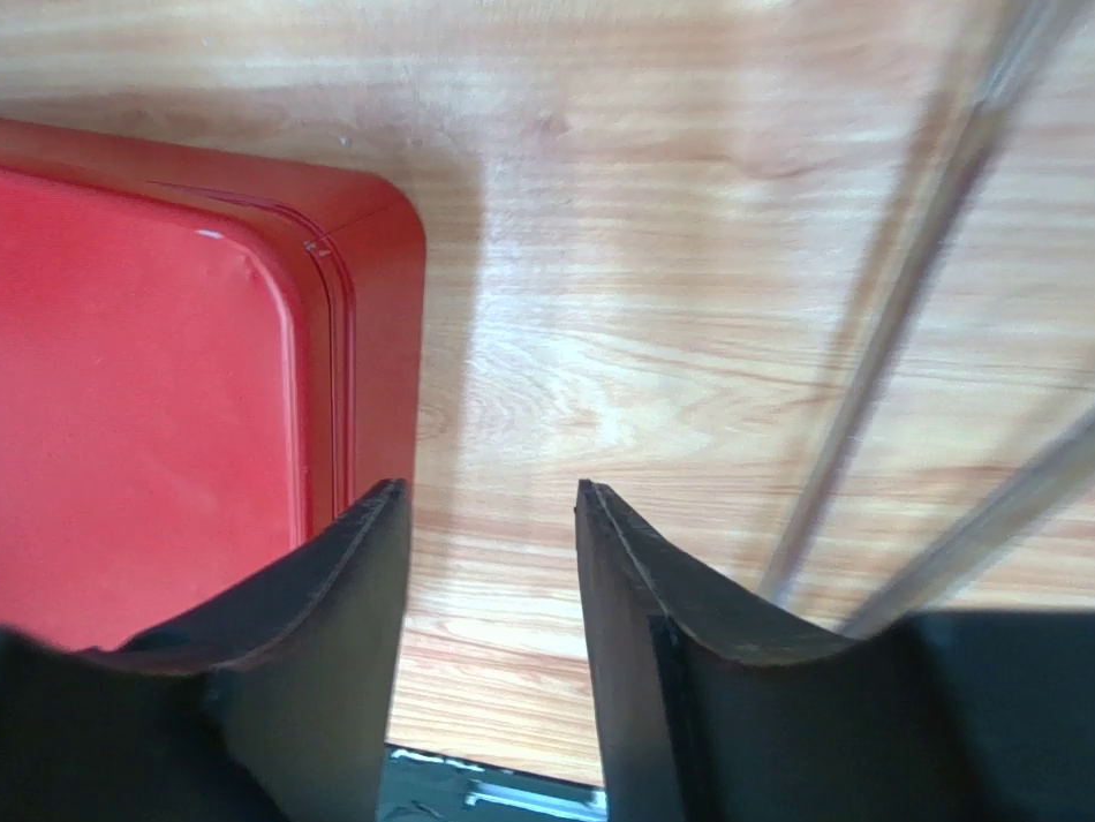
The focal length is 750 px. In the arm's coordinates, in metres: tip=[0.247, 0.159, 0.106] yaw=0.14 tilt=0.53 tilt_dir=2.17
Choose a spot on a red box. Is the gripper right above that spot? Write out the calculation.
Red box: at (112, 313)
Where the gripper would land: (571, 351)
Error right in the picture ≈ -0.108 m
Error up in the picture ≈ 0.025 m
Picture right, in the arm's axes = (cos(yaw), sin(yaw)) = (cos(0.14), sin(0.14)) = (0.990, 0.140)
Picture up, in the arm's axes = (-sin(yaw), cos(yaw)) = (-0.140, 0.990)
Move = error right · picture right + error up · picture up = -0.108 · (0.990, 0.140) + 0.025 · (-0.140, 0.990) = (-0.110, 0.010) m
Target = tip + move = (0.247, 0.159) + (-0.110, 0.010) = (0.137, 0.169) m
Length of the move = √((-0.110)² + 0.010²) = 0.110 m
Lined up (within 0.02 m)? 0.110 ≥ 0.02, so no
